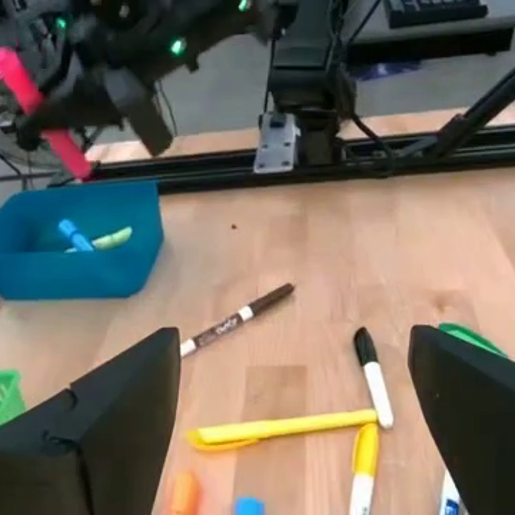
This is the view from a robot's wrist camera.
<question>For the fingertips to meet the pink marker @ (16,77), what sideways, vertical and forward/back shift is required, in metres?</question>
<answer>Roughly 0.178 metres to the left, 0.067 metres up and 0.259 metres forward.</answer>
